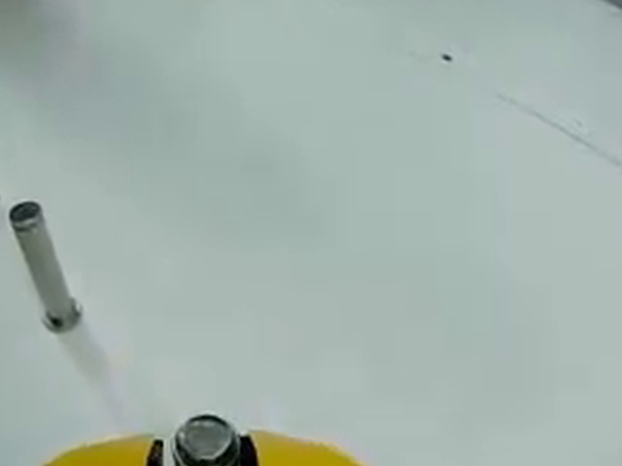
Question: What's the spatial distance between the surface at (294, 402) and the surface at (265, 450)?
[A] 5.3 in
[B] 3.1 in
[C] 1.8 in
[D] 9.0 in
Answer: B

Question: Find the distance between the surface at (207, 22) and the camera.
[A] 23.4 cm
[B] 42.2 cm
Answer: B

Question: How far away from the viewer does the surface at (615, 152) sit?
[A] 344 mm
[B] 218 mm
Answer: A

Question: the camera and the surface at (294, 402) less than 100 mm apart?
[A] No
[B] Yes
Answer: A

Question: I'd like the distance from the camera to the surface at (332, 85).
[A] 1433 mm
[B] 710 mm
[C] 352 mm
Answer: C

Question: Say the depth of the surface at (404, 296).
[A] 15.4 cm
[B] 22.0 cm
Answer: B

